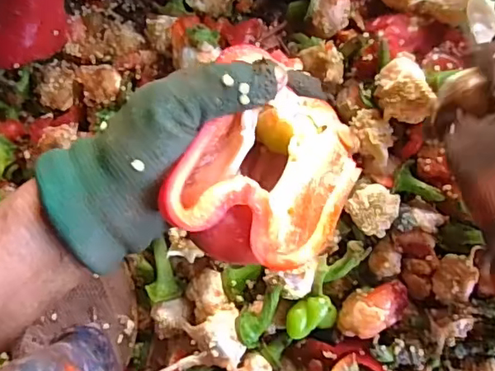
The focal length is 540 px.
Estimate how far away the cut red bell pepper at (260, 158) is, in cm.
27.1
